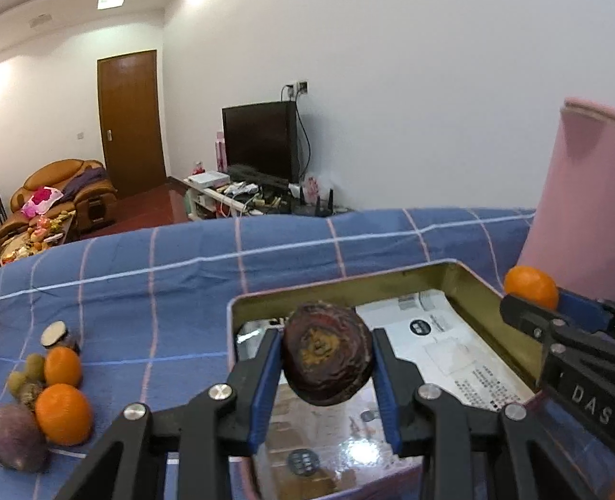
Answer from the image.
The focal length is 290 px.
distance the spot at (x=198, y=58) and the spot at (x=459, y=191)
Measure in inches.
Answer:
I get 107.1 in.
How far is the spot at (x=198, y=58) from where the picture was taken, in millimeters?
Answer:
It's about 2310 mm away.
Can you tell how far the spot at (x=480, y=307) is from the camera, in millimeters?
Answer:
The spot at (x=480, y=307) sits about 215 mm away.
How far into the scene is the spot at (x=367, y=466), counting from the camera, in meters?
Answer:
Looks like 0.131 m.
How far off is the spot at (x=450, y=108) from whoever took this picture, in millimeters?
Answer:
Approximately 897 mm.
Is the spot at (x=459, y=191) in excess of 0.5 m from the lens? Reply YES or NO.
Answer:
YES.
